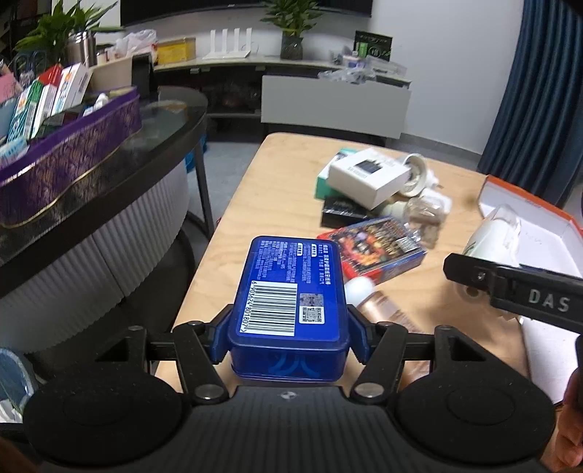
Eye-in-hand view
- the colourful card box seen at (372, 246) to the spot at (309, 377) straight line: 14.3 centimeters
- sensor-to-spot at (110, 263) distance: 31.9 centimeters
